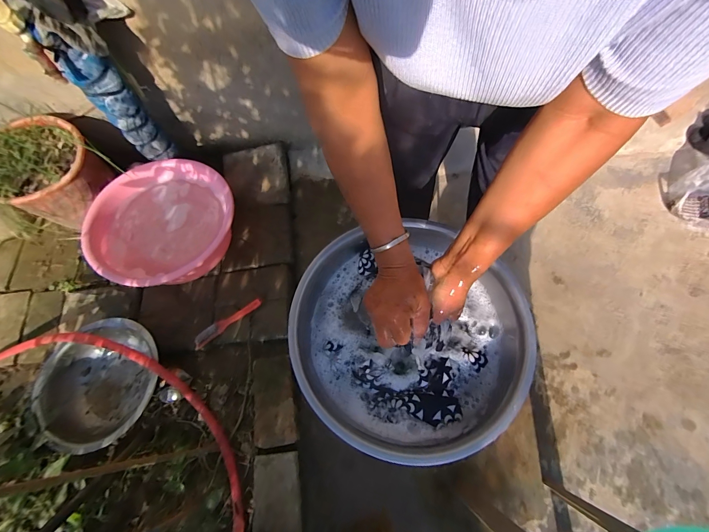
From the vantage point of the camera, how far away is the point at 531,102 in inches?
10.93

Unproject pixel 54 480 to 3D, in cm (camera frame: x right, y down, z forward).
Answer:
(-41.9, 29.9, 44.6)

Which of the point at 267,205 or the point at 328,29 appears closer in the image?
the point at 328,29

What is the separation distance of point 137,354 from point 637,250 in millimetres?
1588

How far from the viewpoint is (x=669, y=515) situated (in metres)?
0.80

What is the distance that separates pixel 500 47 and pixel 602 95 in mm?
105

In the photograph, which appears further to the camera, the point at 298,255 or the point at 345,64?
the point at 298,255

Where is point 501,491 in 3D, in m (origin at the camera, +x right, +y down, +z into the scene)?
(0.382, 0.584, 0.829)

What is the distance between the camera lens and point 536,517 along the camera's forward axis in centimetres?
80.9

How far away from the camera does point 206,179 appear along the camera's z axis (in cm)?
107.3

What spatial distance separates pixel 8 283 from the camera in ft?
3.56

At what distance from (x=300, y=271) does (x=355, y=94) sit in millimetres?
805

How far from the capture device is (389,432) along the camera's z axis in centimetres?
46.9

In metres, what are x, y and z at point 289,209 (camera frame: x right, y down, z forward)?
(-0.238, -0.206, 1.171)

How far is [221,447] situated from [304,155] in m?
1.01

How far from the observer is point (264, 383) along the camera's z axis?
88.9 cm

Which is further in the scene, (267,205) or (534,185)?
(267,205)

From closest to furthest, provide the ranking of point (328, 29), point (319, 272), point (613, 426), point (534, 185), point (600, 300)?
1. point (328, 29)
2. point (534, 185)
3. point (319, 272)
4. point (613, 426)
5. point (600, 300)

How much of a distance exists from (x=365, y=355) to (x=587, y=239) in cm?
100.8

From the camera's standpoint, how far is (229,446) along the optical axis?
851 mm

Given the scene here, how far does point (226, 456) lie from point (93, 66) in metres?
1.03

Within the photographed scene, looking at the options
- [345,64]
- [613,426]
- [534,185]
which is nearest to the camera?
[345,64]

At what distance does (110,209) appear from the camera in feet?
3.36
